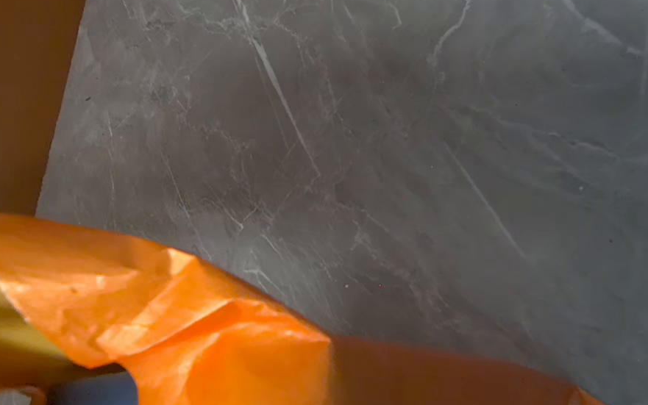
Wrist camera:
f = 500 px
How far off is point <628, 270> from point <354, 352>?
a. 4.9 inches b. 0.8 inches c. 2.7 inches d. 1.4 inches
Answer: a. 4.9 inches
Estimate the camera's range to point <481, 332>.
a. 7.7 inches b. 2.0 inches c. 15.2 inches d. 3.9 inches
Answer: a. 7.7 inches
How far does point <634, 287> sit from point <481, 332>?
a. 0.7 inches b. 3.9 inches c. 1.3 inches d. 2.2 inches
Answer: d. 2.2 inches
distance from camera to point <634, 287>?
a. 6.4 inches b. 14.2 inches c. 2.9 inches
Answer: a. 6.4 inches
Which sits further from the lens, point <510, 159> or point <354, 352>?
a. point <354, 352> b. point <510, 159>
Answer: b. point <510, 159>
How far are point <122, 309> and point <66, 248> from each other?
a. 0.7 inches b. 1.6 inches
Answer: a. 0.7 inches
